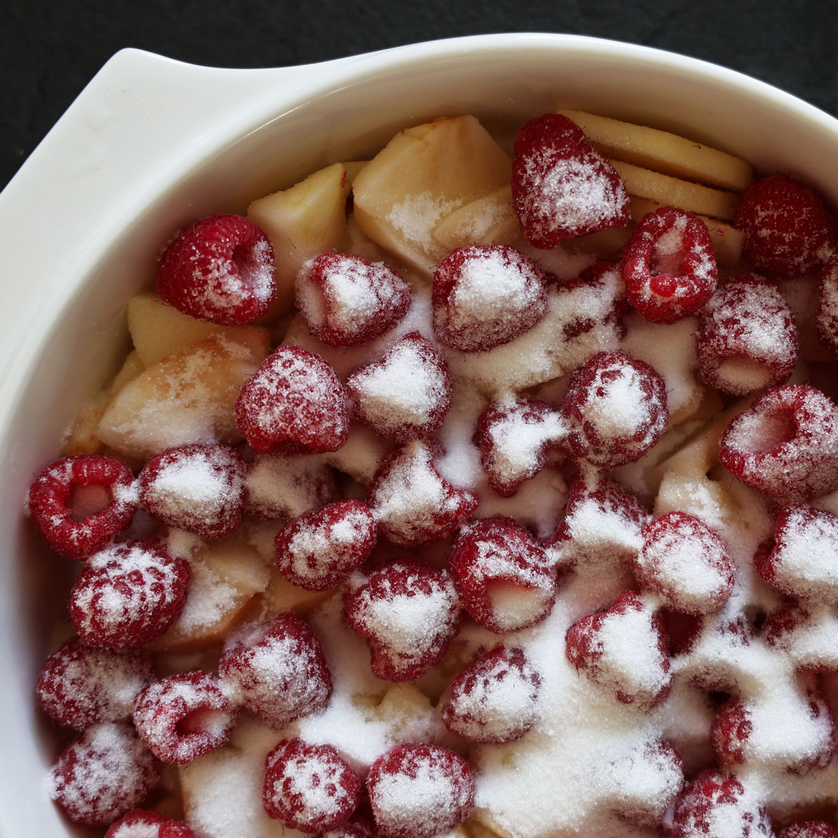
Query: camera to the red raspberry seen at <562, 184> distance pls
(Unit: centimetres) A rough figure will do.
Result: 22 cm
